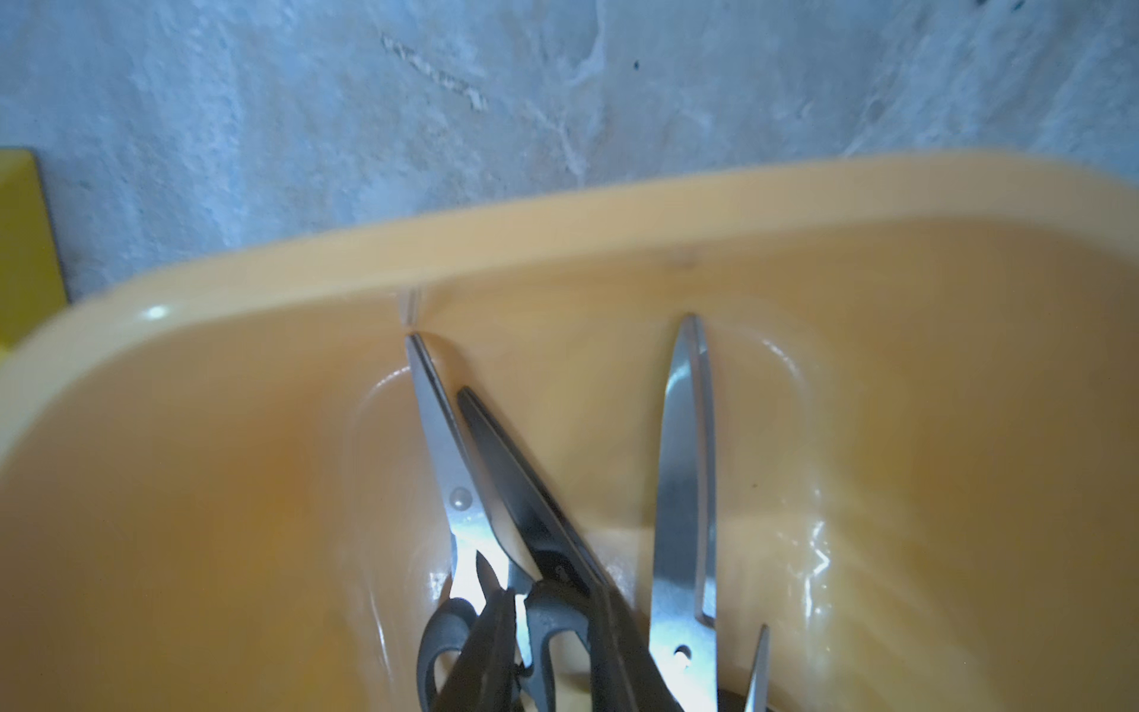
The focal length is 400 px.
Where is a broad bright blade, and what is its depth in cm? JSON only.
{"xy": [682, 626], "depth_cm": 10.8}
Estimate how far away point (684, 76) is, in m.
0.100
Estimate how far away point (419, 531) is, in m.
0.115
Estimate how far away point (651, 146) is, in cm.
10.3
